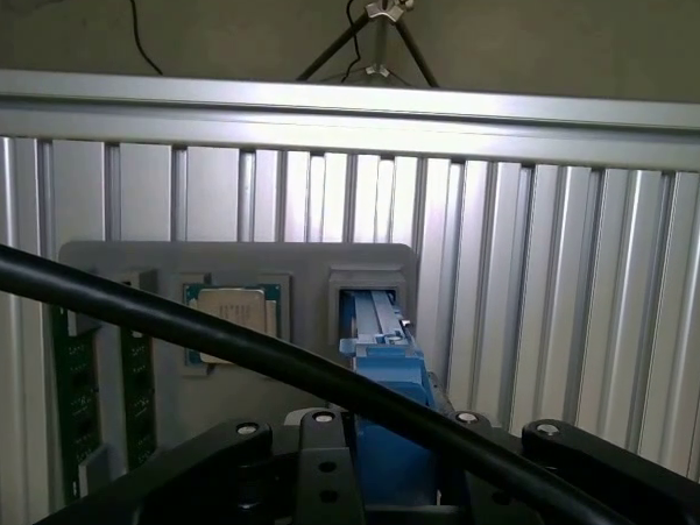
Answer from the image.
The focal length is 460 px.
The disk at [383, 353] is how far from the camera (centimeters)?
Answer:
11.8 centimetres
Estimate the real-world distance between the disk at [383, 353] and pixel [99, 430]. I need it in centimeters.
Answer:
23.6 centimetres
How far off is pixel [492, 113] from pixel [325, 285] (centimeters)?
Answer:
13.5 centimetres
What distance is pixel [492, 113] from the camera at (centimeters)?
Answer:
25.9 centimetres
Let me know the depth of pixel [311, 110]. I need it in centimeters.
Answer:
26.1 centimetres
How far away does pixel [630, 448] sit from the point where this was shot (centimeters)?
Answer:
27.7 centimetres
I'm checking: pixel [325, 285] further than 13 centimetres from the camera? Return a boolean.
Answer:
true
Distance to pixel [211, 18] exceeds distance to pixel [99, 430] by how much (centimeters)?
Answer:
81.2 centimetres
